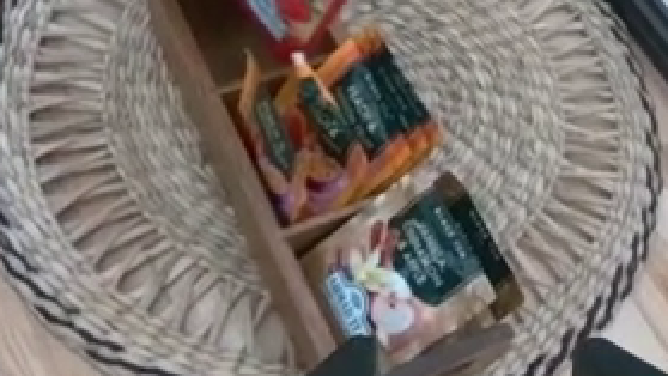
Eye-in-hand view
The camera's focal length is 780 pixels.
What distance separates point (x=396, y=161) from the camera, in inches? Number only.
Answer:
13.3
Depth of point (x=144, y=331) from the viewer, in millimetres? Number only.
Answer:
354
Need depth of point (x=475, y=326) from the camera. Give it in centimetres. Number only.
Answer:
30.0
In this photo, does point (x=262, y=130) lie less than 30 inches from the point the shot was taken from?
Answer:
yes
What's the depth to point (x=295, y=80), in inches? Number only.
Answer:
14.0
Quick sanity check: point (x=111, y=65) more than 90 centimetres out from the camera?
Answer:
no
